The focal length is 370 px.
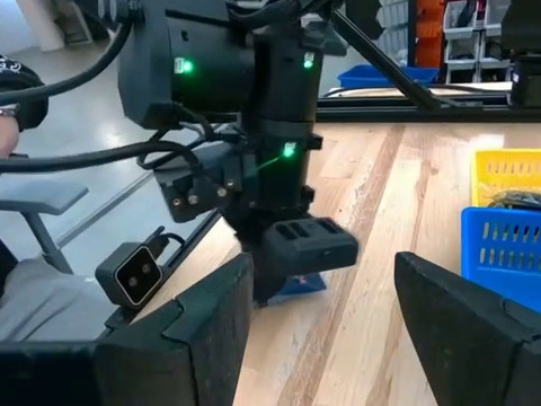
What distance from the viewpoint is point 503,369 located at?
0.06 m

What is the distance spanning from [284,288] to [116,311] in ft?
0.54

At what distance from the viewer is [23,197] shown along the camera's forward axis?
2.540 feet

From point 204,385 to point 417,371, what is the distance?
0.747 ft

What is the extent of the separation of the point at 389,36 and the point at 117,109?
9.268 ft

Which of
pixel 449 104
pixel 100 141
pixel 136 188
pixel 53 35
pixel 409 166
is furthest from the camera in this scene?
pixel 53 35

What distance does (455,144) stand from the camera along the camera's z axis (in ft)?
1.61

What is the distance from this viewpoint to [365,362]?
257 millimetres

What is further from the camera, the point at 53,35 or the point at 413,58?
the point at 53,35

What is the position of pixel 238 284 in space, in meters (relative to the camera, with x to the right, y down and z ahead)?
(-0.007, 0.019, 0.084)

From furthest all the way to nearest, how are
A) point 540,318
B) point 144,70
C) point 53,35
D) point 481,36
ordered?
point 53,35 > point 481,36 > point 144,70 > point 540,318

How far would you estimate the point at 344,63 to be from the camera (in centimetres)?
334.4

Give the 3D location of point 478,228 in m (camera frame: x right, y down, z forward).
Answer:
(0.168, 0.021, 0.285)

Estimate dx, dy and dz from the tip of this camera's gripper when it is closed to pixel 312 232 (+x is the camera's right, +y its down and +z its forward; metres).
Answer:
(0.010, -0.001, 0.116)

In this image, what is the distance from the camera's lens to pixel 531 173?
1.146ft

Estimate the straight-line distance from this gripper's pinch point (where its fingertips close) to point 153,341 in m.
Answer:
0.06

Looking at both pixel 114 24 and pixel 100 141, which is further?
pixel 100 141

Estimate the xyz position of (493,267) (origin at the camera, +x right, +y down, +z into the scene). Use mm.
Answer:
(188, 55, 297)

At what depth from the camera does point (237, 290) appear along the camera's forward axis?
8.3 centimetres

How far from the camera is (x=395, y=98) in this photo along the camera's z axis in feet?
2.02

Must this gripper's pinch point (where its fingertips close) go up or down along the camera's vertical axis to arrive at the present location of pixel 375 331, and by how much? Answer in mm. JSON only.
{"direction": "down", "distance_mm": 80}

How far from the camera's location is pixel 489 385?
0.06 m

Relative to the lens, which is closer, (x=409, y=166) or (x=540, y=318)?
(x=540, y=318)

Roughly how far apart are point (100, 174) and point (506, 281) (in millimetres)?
2858

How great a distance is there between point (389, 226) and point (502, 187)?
123 millimetres

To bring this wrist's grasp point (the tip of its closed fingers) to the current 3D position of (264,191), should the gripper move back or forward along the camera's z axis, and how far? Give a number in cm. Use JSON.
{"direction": "forward", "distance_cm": 15.0}

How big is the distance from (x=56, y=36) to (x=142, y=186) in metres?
3.91
